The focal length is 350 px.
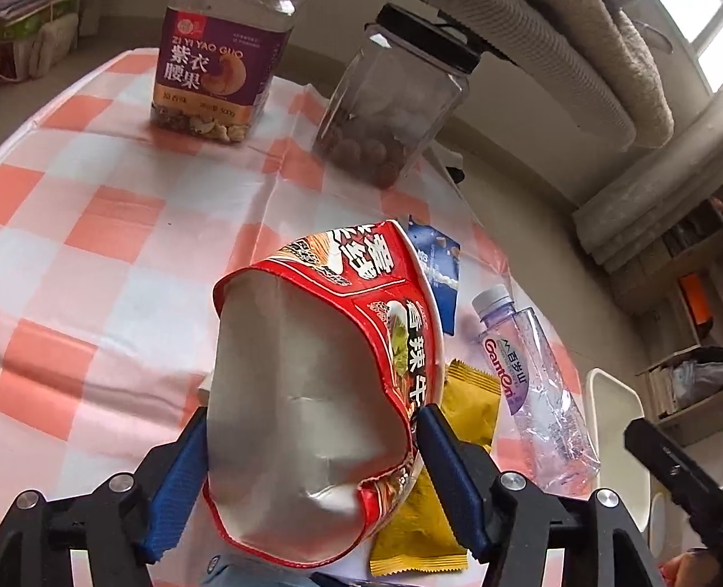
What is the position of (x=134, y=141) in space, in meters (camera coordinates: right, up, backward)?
(-0.179, 0.131, -0.225)

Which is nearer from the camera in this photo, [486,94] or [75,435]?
[75,435]

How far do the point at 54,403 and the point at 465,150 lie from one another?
4.470 ft

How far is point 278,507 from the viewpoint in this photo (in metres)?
0.081

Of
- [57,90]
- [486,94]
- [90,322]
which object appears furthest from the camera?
[486,94]

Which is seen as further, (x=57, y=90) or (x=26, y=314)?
(x=57, y=90)

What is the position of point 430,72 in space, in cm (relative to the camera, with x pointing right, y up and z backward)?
(5.9, 17.4, -23.5)

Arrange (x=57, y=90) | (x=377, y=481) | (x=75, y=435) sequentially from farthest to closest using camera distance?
1. (x=57, y=90)
2. (x=75, y=435)
3. (x=377, y=481)

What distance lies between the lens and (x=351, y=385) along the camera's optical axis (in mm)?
93

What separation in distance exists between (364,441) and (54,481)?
15.4cm

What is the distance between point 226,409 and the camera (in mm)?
88

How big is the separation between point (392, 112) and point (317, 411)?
0.262 metres

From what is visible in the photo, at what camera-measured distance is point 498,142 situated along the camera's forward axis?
3.928ft

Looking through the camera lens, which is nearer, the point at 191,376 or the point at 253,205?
the point at 191,376

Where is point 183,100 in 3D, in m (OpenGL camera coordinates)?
(-0.136, 0.160, -0.227)

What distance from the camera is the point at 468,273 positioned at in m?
0.321

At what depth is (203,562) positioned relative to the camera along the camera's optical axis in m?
0.119

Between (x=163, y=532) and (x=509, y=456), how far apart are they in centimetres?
25.6

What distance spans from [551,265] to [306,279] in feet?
3.916

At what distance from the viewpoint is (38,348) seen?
0.127 meters

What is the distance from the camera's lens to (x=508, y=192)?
1200 millimetres

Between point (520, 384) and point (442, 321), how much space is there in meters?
0.075

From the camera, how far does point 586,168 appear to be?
1216mm
